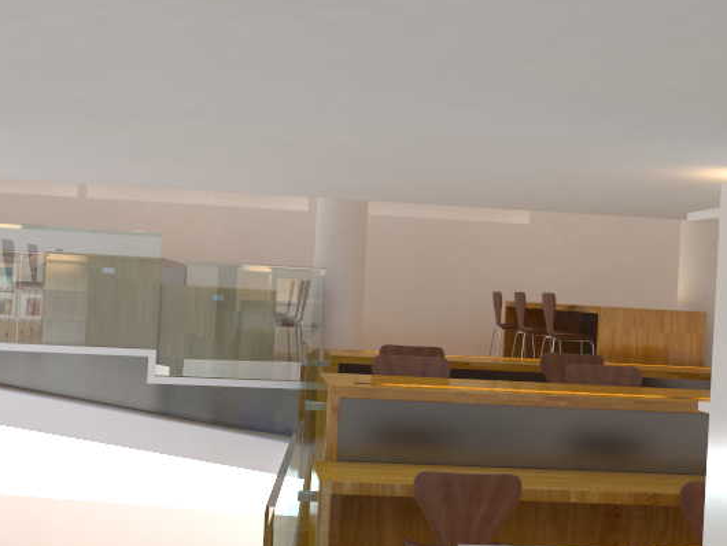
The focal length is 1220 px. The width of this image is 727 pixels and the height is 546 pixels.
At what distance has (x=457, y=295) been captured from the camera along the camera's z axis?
12.0 meters

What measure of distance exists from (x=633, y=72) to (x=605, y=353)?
24.0 feet

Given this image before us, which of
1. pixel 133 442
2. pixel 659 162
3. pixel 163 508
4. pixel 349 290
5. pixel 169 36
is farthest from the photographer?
pixel 163 508

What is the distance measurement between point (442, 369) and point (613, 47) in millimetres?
4898

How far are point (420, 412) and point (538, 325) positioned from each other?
21.7ft

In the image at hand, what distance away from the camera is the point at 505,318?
1150 cm

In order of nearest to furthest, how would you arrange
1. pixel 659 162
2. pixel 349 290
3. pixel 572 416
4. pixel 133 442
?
1. pixel 659 162
2. pixel 572 416
3. pixel 133 442
4. pixel 349 290

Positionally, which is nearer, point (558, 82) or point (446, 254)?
point (558, 82)

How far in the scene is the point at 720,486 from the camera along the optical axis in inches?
77.0

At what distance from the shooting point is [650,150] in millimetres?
1847

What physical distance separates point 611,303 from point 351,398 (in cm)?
751

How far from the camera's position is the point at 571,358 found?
726 centimetres

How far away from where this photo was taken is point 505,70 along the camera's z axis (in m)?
1.27

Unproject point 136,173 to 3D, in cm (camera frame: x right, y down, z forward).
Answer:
(-51, -22, 274)

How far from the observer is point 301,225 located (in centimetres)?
1184

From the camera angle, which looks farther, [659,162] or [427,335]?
[427,335]

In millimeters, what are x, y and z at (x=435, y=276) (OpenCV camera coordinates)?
(709, 34, 11963)

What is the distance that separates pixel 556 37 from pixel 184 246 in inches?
426

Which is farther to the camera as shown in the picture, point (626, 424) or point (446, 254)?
point (446, 254)

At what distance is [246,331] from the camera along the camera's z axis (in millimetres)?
8094

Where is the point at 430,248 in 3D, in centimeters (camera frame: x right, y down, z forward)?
(65, -24, 1196)

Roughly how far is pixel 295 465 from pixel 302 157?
2309mm

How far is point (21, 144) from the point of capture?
2.26 meters
